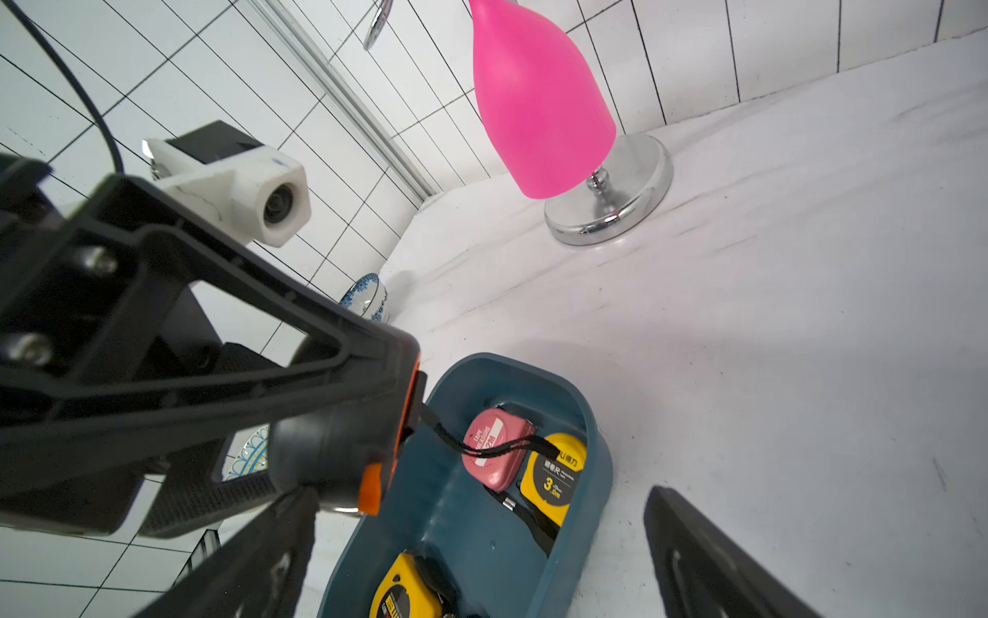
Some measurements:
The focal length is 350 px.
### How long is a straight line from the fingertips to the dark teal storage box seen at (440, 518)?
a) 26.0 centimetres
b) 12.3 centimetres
a

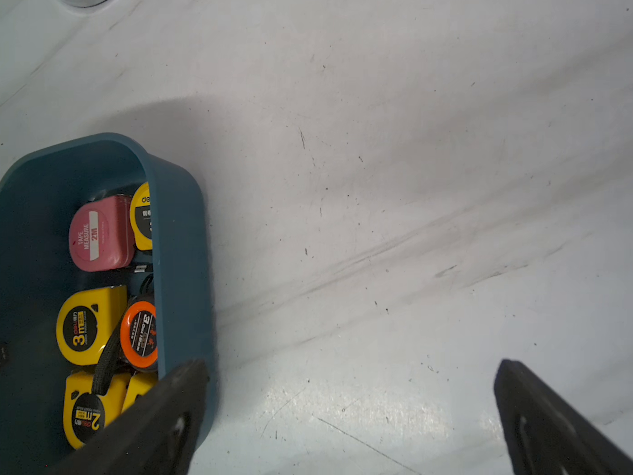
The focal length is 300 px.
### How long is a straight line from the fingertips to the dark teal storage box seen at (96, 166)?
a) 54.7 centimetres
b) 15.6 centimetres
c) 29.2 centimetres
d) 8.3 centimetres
c

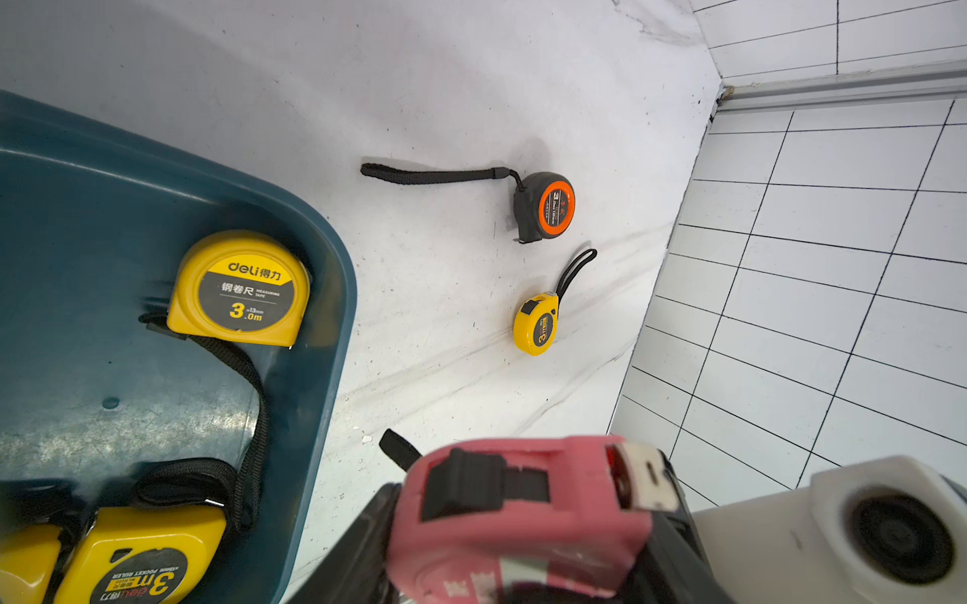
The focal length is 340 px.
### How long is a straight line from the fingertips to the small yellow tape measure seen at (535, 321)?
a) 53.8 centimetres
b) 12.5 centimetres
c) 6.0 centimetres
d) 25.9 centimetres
d

